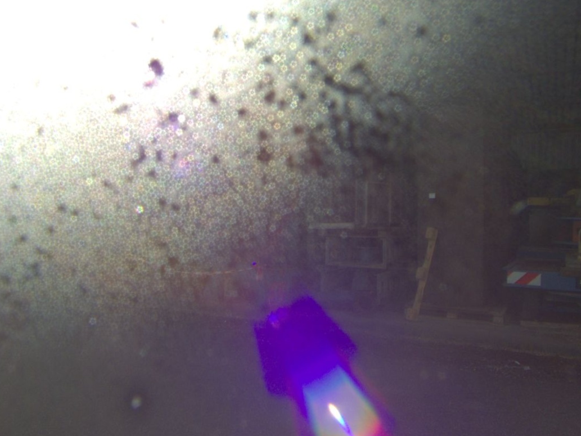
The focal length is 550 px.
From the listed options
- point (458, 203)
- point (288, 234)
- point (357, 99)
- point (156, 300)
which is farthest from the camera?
point (357, 99)

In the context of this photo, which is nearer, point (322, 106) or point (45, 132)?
point (322, 106)

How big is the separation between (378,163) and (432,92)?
569 centimetres

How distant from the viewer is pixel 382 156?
21.3 metres

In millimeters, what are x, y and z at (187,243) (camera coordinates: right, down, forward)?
(-2747, 650, 14430)

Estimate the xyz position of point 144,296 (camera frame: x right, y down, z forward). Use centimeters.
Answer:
(-234, 121, 865)

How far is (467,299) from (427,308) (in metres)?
0.50

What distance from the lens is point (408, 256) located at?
8.96 metres

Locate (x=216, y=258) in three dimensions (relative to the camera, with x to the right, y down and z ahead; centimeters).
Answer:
(-123, 65, 907)

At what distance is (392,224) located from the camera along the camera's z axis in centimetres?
882

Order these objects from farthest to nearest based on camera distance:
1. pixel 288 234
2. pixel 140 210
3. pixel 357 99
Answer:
pixel 140 210 → pixel 357 99 → pixel 288 234

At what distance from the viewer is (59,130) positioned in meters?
22.5

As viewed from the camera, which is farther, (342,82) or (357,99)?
(357,99)

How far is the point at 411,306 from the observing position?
303 inches

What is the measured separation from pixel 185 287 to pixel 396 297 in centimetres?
330

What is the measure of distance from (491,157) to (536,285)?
2005mm

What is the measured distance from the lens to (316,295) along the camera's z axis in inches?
316

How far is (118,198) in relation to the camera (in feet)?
65.3

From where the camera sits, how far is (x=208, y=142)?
2367cm

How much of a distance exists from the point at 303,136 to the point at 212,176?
476 centimetres

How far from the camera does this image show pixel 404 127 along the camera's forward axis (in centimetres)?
2012

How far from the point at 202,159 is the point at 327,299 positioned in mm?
16644

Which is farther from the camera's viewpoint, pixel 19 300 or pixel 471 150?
pixel 19 300
